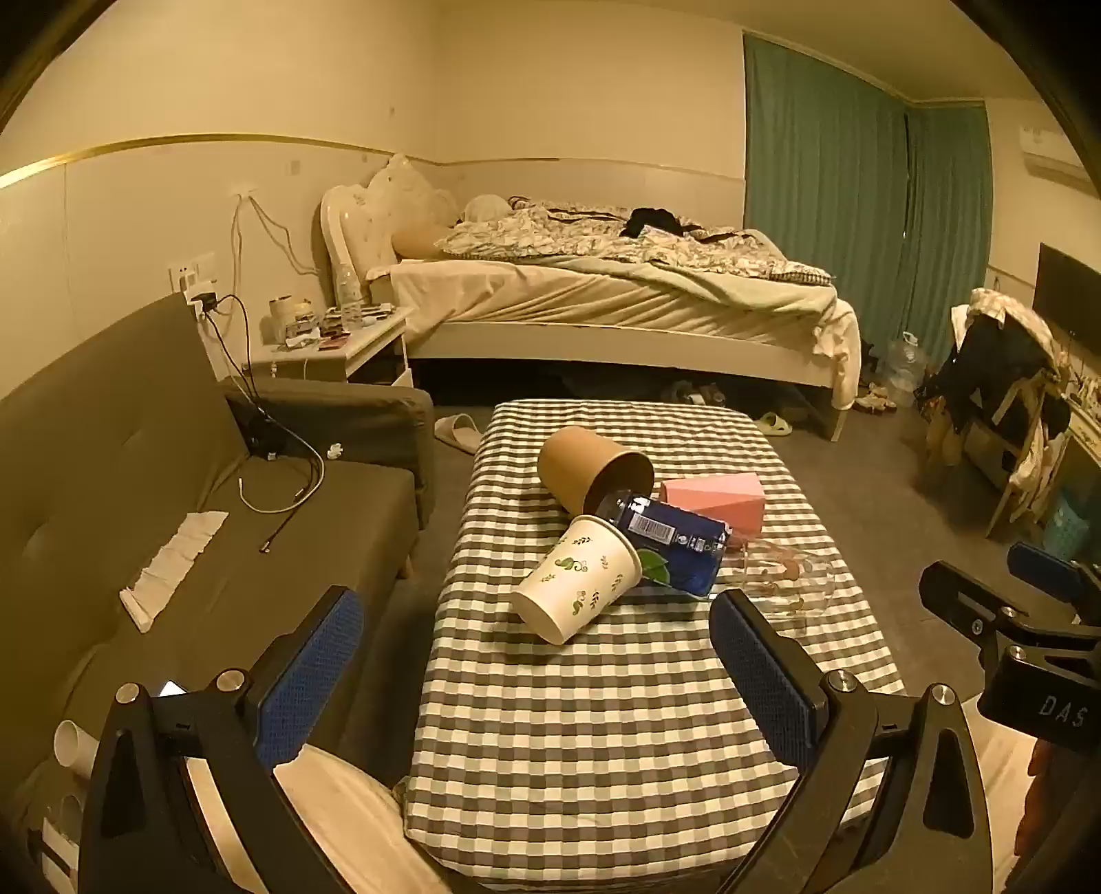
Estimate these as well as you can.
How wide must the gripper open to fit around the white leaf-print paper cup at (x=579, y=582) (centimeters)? About 5.7 centimeters.
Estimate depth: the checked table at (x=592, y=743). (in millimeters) It's about 233 millimeters away.
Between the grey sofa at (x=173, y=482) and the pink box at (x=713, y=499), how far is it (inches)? My estimate is 37.3 inches.
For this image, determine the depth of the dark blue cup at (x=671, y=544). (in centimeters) I'd estimate 30.6 centimeters.
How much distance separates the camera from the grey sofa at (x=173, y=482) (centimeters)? Estimated at 63.3 centimeters.
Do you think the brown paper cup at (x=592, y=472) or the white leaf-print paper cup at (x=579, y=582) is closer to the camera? Looks like the white leaf-print paper cup.
